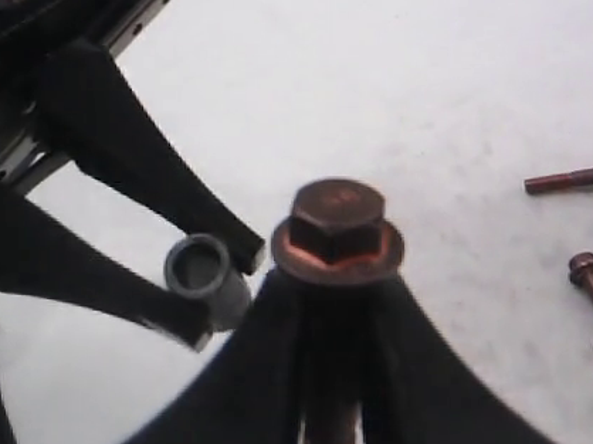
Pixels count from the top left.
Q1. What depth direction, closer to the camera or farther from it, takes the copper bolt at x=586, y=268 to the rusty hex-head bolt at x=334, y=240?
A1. Closer.

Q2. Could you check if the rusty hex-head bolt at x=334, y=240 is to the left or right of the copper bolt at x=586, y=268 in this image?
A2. Left.

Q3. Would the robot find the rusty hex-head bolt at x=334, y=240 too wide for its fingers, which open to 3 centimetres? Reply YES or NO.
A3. NO.

